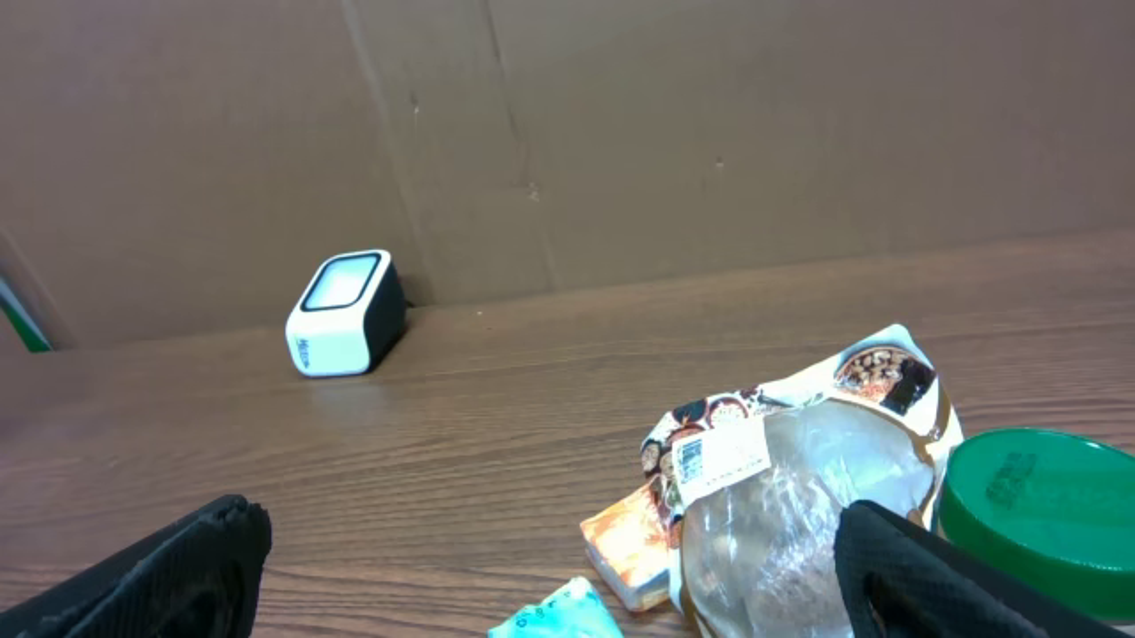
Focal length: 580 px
Q: Find the distance between the white label and the camera. (in metres)
A: 0.266
Q: Calculate the distance from the white label located at <719, 454> to the teal packet located at <564, 608>. (in metres)
A: 0.098
Q: Can u tell how long the white label is
(in metres)
A: 0.046
